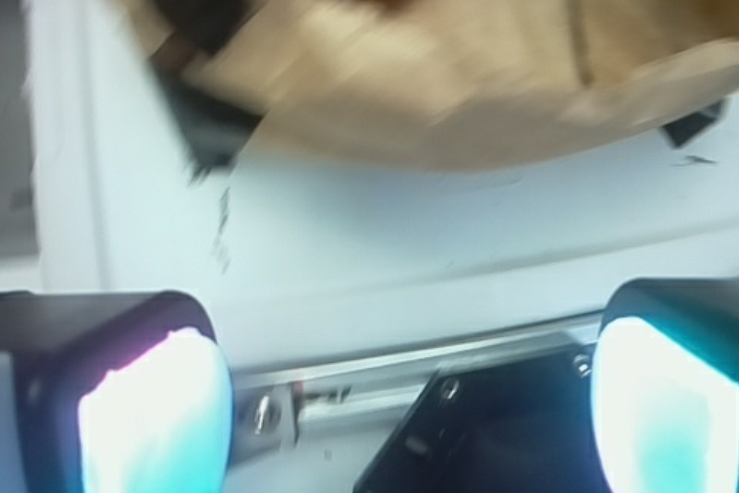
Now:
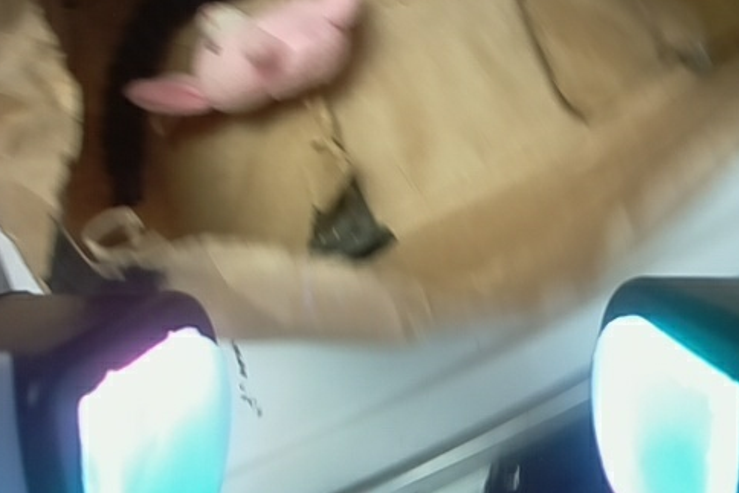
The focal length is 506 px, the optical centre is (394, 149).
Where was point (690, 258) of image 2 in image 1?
[656, 249]
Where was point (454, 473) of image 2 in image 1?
[392, 374]
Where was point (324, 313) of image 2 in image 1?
[374, 68]
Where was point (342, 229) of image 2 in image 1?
hidden
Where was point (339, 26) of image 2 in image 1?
out of view
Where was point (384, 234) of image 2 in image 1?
hidden
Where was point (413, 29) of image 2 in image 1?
out of view
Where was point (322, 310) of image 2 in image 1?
[373, 64]
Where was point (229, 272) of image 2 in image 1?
[309, 14]
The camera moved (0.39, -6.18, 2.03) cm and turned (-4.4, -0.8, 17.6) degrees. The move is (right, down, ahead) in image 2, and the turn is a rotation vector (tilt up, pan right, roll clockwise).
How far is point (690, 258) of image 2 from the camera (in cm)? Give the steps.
Same point in image 1: (656, 249)
Lens distortion: too large to triangulate
Depth: about 22.8 cm
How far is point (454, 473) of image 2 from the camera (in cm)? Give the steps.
Same point in image 1: (392, 374)
Lens distortion: too large to triangulate
Depth: about 22.2 cm
